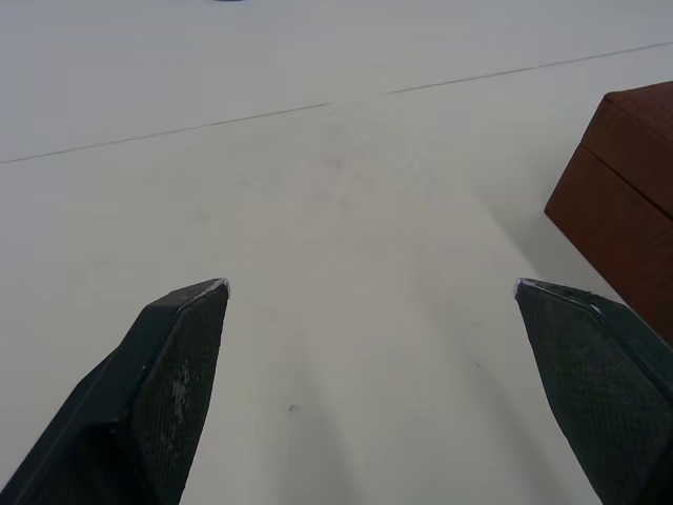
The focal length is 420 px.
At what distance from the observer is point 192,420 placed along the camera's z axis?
0.243 ft

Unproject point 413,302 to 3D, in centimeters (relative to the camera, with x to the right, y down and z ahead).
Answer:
(3.8, 2.6, 21.0)

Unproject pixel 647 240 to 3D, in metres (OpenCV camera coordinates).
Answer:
(0.152, -0.005, 0.202)

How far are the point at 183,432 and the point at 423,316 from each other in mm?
151

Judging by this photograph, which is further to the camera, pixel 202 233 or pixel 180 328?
pixel 202 233

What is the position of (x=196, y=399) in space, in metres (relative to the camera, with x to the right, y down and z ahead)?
(-0.026, 0.027, 0.076)

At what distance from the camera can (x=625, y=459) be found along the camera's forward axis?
6.3 centimetres

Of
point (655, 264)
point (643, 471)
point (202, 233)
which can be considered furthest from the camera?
point (202, 233)

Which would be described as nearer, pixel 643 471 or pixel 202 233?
pixel 643 471

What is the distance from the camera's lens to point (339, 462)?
0.158 meters

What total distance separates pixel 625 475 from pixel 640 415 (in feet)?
0.036

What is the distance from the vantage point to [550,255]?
0.241 metres

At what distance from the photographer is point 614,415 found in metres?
0.066

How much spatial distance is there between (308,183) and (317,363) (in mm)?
129

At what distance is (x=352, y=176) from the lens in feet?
0.912

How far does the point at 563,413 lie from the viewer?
0.081 meters

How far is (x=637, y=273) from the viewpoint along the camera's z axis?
21.0cm

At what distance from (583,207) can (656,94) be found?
6.4 centimetres

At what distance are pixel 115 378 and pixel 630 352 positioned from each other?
77mm

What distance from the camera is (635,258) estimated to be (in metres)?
0.210

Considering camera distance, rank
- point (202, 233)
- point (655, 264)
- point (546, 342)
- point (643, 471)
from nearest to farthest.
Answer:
point (643, 471) → point (546, 342) → point (655, 264) → point (202, 233)

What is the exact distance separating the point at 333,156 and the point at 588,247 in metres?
0.170

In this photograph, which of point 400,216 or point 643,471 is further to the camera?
point 400,216
